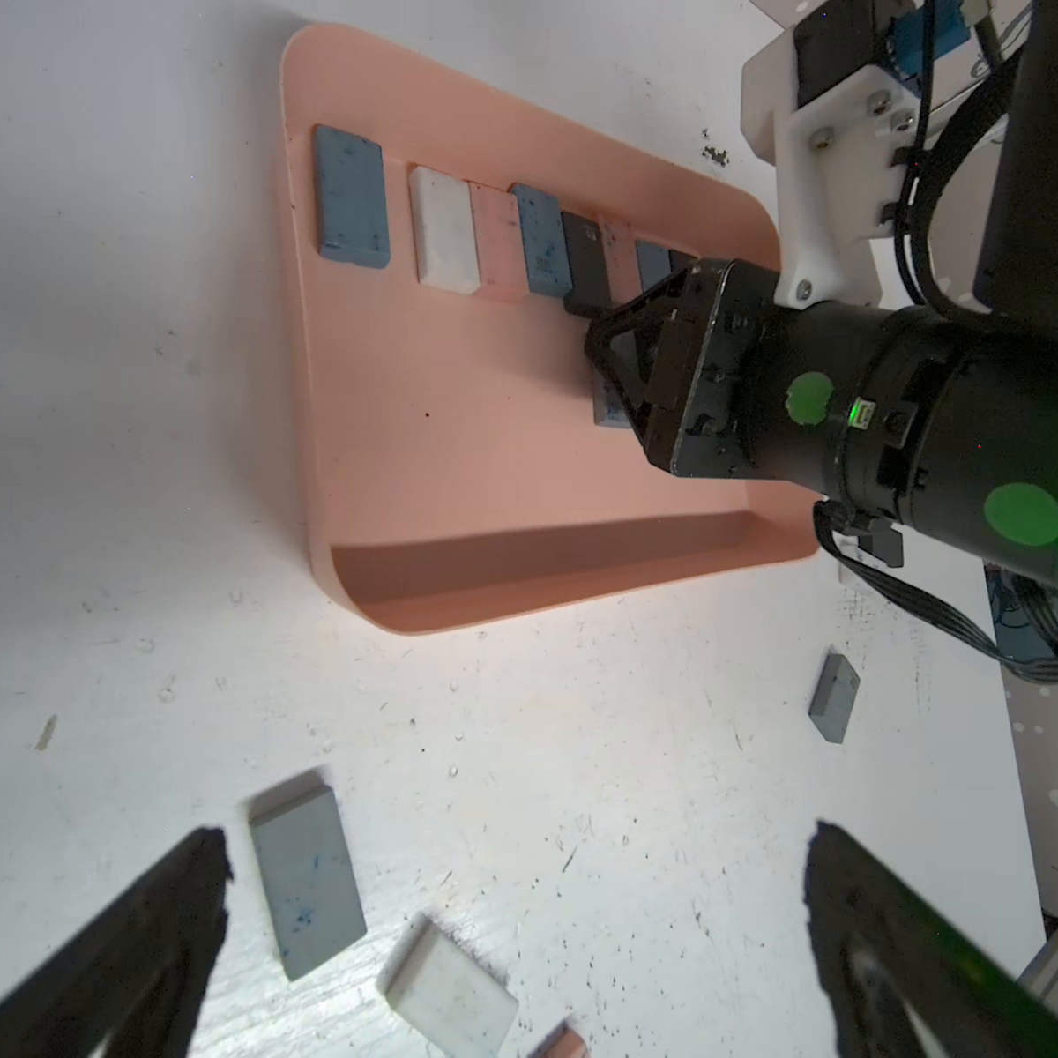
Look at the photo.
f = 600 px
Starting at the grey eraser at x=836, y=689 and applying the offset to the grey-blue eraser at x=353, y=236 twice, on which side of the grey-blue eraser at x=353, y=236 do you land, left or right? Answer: left
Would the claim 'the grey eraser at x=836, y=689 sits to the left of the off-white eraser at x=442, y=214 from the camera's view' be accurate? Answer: no
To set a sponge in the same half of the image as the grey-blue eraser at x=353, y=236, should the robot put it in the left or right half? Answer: left
